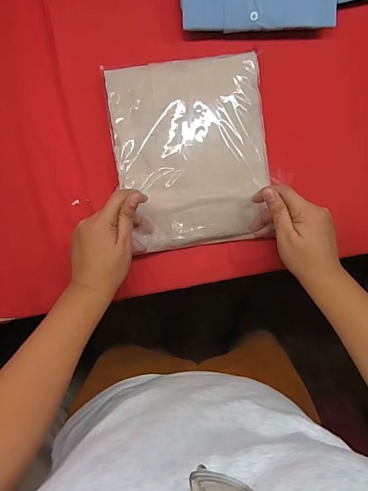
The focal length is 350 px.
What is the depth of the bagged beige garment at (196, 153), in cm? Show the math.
Edges: (179, 61), (204, 244)
Real span ≈ 25.5 cm
Span in pixels = √((204 - 179)² + (244 - 61)²) = 185 px
Distance = focal length × real span / span in pixels = 350 × 25.5 / 185 = 48.2 cm
